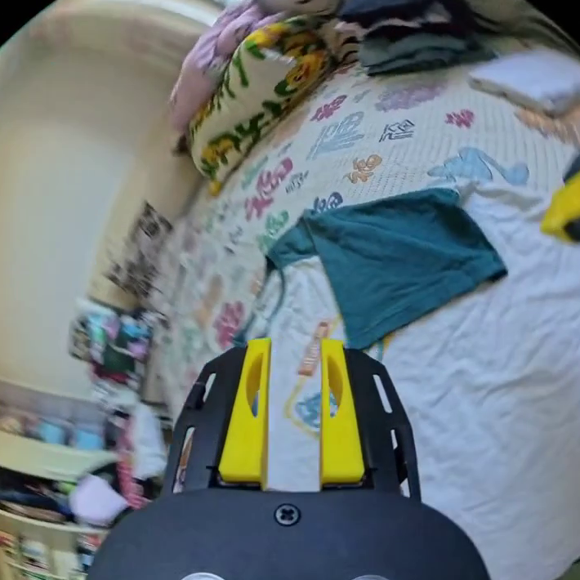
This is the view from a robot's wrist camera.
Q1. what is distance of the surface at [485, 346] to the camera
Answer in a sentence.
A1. The camera sees the surface at [485, 346] at a depth of 21.1 centimetres.

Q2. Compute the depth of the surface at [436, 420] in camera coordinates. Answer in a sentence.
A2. From where the picture was taken, the surface at [436, 420] is about 22.3 centimetres away.

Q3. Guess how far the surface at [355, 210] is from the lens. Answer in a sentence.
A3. From where the picture was taken, the surface at [355, 210] is about 41.8 centimetres away.

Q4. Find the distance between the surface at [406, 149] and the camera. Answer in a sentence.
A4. The camera is separated from the surface at [406, 149] by 39.4 centimetres.

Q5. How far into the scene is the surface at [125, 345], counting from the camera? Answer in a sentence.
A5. From where the picture was taken, the surface at [125, 345] is about 182.0 centimetres away.

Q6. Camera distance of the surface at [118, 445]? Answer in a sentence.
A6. As far as I can tell, the surface at [118, 445] is 141.8 centimetres from the camera.

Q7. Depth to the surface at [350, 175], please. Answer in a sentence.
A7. In this image, the depth of the surface at [350, 175] is roughly 49.3 centimetres.

